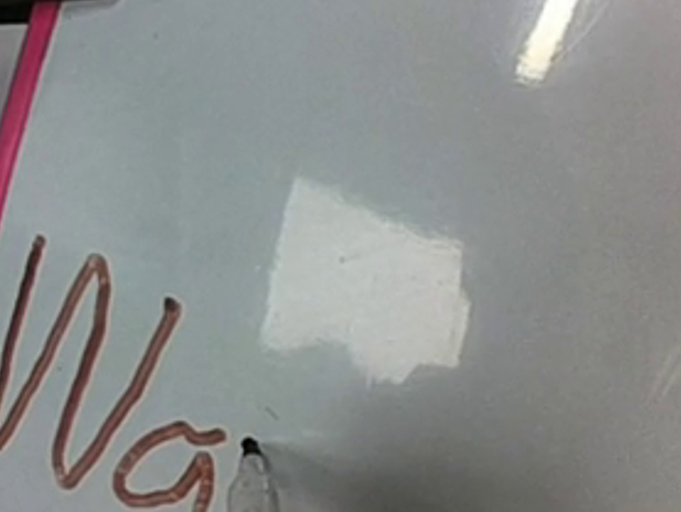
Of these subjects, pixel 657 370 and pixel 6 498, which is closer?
pixel 657 370

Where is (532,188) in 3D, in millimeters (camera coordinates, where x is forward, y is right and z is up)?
(139, 32, 11)

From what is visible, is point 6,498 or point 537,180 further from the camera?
point 6,498

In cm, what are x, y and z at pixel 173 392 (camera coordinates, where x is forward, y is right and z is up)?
(15.2, -3.0, -2.5)

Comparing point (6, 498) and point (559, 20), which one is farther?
point (6, 498)

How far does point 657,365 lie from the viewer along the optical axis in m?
0.14

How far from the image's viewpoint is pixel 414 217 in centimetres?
14.3

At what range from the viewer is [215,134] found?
148 millimetres

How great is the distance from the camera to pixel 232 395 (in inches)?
5.92

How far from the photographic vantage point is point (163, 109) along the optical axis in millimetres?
150

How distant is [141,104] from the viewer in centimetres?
15.0

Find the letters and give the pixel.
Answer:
[77,424]

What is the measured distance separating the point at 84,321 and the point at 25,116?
0.04 meters

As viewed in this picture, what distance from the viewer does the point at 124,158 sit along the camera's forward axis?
15.2cm

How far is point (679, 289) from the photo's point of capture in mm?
136

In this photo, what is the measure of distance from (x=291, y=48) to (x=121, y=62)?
3.2 cm

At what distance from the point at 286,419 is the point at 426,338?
29mm
